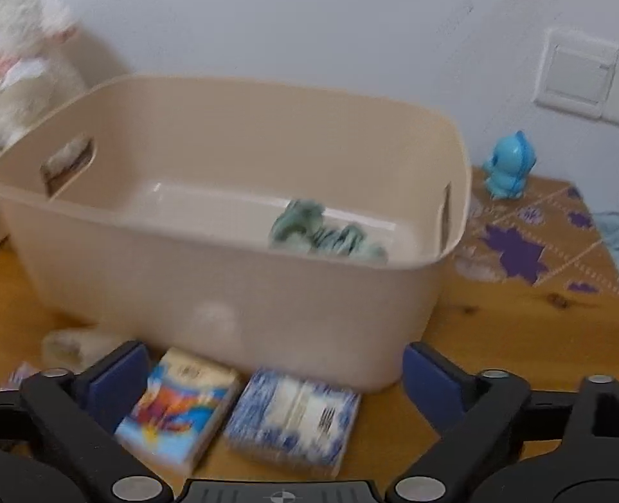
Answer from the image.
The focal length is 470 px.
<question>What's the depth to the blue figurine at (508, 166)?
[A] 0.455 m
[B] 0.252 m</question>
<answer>A</answer>
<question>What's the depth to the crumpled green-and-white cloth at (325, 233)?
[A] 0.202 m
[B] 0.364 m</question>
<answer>B</answer>
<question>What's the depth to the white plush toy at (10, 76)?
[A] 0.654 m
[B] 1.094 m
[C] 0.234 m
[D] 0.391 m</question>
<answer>D</answer>
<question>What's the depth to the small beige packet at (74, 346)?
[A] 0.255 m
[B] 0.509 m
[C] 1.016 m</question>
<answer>A</answer>
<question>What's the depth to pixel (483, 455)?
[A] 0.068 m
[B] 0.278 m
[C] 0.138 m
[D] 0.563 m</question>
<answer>A</answer>
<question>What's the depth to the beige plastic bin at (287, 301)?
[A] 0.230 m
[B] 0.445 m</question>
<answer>A</answer>
